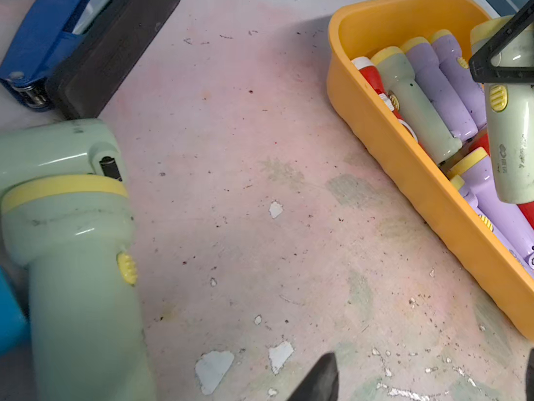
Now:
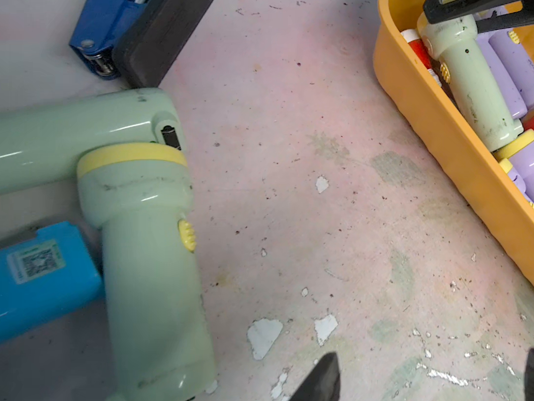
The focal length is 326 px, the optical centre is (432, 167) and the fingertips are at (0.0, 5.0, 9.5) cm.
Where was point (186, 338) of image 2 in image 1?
[125, 377]
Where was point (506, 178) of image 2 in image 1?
[456, 194]
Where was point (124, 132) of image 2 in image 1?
[57, 165]
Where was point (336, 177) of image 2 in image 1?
[290, 201]
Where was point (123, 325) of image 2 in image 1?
[52, 368]
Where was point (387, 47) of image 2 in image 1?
[339, 74]
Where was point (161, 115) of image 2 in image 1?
[100, 146]
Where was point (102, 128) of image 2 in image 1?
[33, 161]
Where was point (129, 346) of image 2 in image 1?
[60, 390]
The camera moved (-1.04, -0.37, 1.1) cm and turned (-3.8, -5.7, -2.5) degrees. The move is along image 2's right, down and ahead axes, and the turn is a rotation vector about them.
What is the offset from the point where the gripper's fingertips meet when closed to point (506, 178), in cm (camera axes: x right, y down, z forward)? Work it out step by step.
In image 1: (456, 194)
Lens distortion: small
Corrected for the turn = (456, 194) rotated by (3.8, 5.7, 2.5) degrees = (488, 174)
Disparity in x = 488 − 506 = -18 px
Pixels from centre = 488 − 432 = 56 px
Depth = (focal length × move right − pixels from centre × move ahead) / disparity = (326 × (-1.04) − 56 × 1.1) / (-18) = (-339.04 − 61.6) / (-18) = -400.64 / (-18) = 22.3 cm
Right of the camera = (x − centre x) × depth / focal length = (506 − 432) × 22.3 / 326 = 5.1 cm
Down from the camera = (y − centre y) × depth / focal length = (178 − 167) × 22.3 / 326 = 0.8 cm
Offset = (right, down, depth) − fingertips = (5.1, 0.8, 22.3) − (0.0, 5.0, 9.5) = (5.1, -4.2, 12.8) cm
If I closed now, would that point be between the fingertips? no
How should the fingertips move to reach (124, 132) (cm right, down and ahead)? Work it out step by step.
In image 1: (57, 165)
Lens distortion: small
Corrected for the turn = (57, 165) rotated by (3.8, 5.7, 2.5) degrees = (124, 130)
Disparity in y = 130 − 132 = -2 px, too small to triangulate
Depth ≈ 17.6 cm
Right of the camera = (x − centre x) × depth / focal length = (124 − 432) × 17.6 / 326 = -16.6 cm
Down from the camera = (y − centre y) × depth / focal length = (132 − 167) × 17.6 / 326 = -1.9 cm
Offset = (right, down, depth) − fingertips = (-16.6, -1.9, 17.6) − (0.0, 5.0, 9.5) = (-16.6, -6.9, 8.1) cm
If I closed now, would that point be between the fingertips? no
